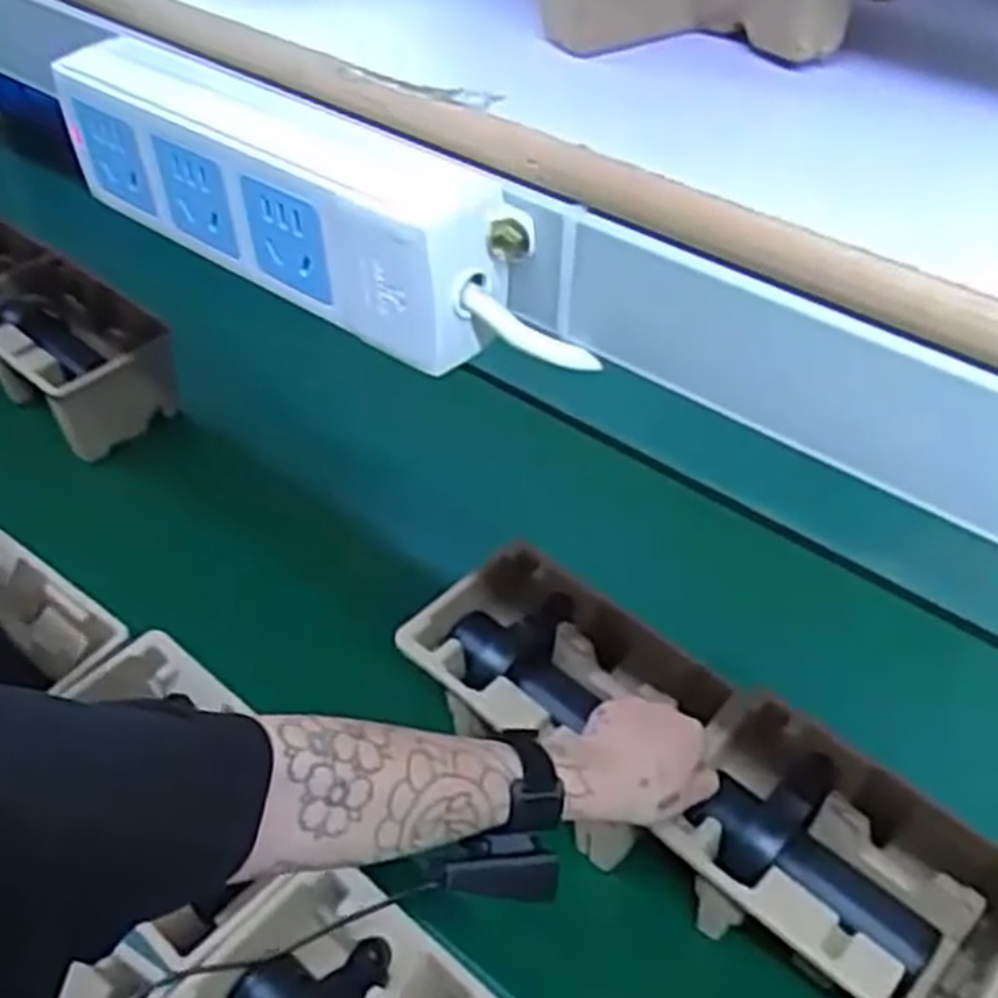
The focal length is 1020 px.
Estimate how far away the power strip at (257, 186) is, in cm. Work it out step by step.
Edge pixels: (51, 72), (506, 299)
Physical span ~ 15.5 cm
Span in pixels = sqrt((506 - 51)**2 + (299 - 72)**2) = 508 px
Distance from the camera = focal length * physical span / span in pixels = 1020 * 15.5 / 508 = 31.1 cm
